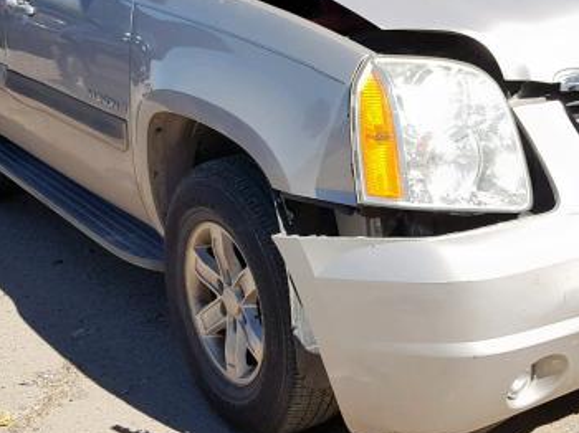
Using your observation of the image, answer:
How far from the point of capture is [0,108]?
497 centimetres

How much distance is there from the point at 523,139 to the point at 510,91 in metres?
0.14

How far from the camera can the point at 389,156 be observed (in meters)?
2.54

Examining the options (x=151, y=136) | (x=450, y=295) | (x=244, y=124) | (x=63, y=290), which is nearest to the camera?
(x=450, y=295)

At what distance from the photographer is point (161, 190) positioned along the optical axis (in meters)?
3.64

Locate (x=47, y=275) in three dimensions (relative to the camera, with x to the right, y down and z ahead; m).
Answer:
(-1.06, 0.25, 4.94)

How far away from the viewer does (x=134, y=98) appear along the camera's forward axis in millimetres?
3510

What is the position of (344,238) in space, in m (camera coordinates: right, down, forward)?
(0.13, 0.05, 2.60)

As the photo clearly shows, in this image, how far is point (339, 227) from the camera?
106 inches

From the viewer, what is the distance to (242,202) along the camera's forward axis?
3020 mm

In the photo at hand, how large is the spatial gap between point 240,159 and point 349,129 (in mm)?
675

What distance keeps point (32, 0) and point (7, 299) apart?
1267 mm

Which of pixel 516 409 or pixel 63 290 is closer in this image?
pixel 516 409

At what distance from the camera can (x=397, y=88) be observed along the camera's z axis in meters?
2.56

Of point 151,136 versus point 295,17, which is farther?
point 151,136

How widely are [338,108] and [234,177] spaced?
591mm

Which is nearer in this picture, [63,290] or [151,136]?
[151,136]

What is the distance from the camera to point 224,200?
121 inches

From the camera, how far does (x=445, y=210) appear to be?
8.27ft

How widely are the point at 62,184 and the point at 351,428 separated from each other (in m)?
2.35

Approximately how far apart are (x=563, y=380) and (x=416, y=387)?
0.38m

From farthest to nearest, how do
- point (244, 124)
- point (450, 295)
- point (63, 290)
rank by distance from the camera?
1. point (63, 290)
2. point (244, 124)
3. point (450, 295)

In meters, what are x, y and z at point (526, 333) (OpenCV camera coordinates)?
(0.54, 0.27, 2.51)
